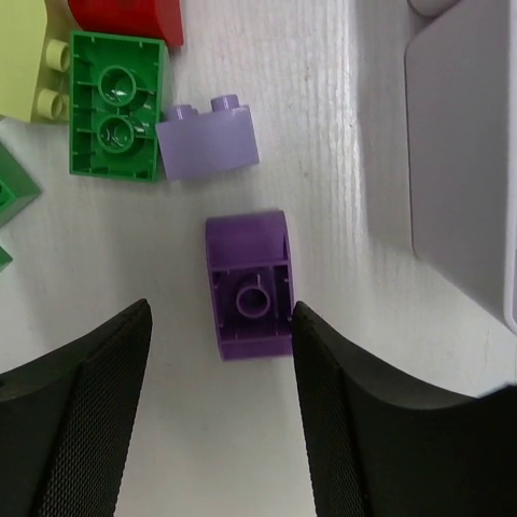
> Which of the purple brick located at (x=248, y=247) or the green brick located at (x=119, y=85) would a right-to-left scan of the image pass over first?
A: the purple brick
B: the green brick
A
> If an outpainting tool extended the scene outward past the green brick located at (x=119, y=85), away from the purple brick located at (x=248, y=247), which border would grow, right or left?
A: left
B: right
A
